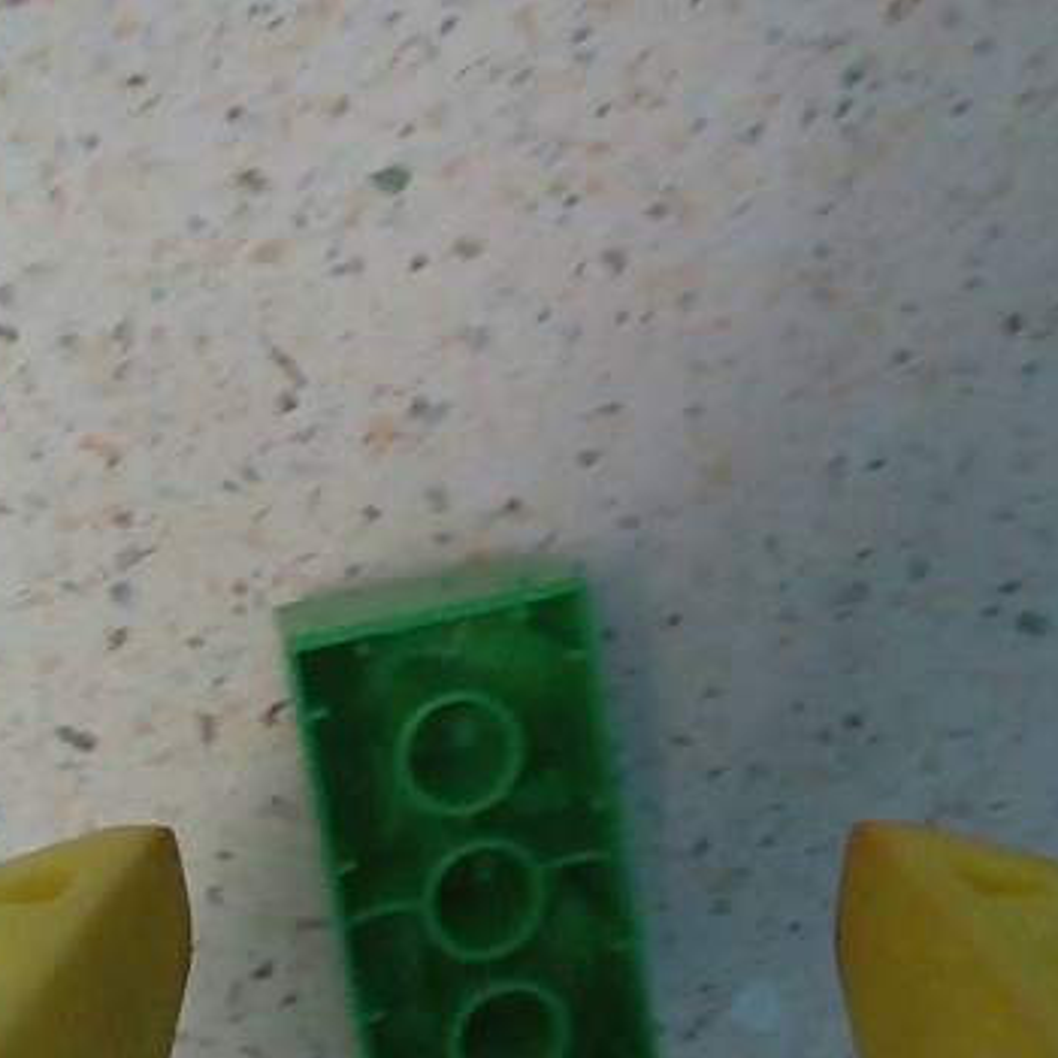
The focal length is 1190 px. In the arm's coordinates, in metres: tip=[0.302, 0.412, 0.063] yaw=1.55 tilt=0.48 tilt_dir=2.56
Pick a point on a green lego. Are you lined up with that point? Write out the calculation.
Green lego: at (445, 690)
Where the gripper would land: (429, 762)
Offset right in the image ≈ 0.003 m
Offset up in the image ≈ 0.007 m
Image right, in the arm's axes = (cos(yaw), sin(yaw)) = (cos(1.55), sin(1.55)) = (0.021, 1.000)
Image up, in the arm's axes = (-sin(yaw), cos(yaw)) = (-1.000, 0.021)
Move = offset right × image right + offset up × image up = 0.003 × (0.021, 1.000) + 0.007 × (-1.000, 0.021) = (-0.007, 0.003) m
Goal = tip + move = (0.302, 0.412) + (-0.007, 0.003) = (0.295, 0.415) m
Distance to move = √((-0.007)² + 0.003²) = 0.008 m
Lined up (within 0.02 m)? 0.008 < 0.02, so yes
